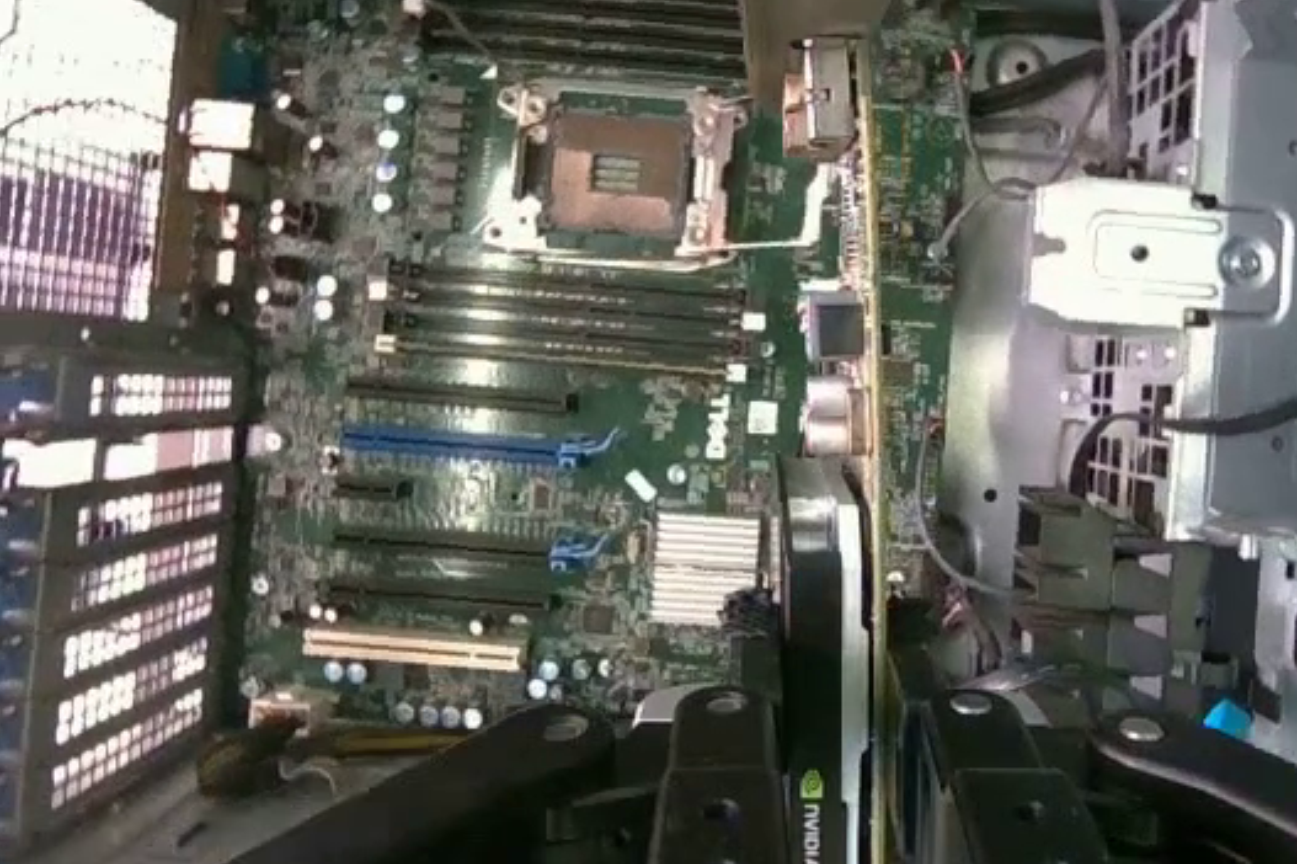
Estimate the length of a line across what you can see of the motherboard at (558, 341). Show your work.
Real size ≈ 28.2 cm
Endpoints: (255, 326), (946, 362)
Size in the image = √((946 − 255)² + (362 − 326)²) = 692 px
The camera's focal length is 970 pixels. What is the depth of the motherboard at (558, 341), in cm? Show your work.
Distance = focal length × real size ÷ size in the image = 970 × 28.2 ÷ 692 = 39.5 cm
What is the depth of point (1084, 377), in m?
0.414
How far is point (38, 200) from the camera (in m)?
0.298
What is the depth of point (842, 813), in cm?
13.3
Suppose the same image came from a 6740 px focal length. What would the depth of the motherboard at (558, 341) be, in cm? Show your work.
Distance = focal length × real size ÷ size in the image = 6740 × 28.2 ÷ 692 = 274.7 cm
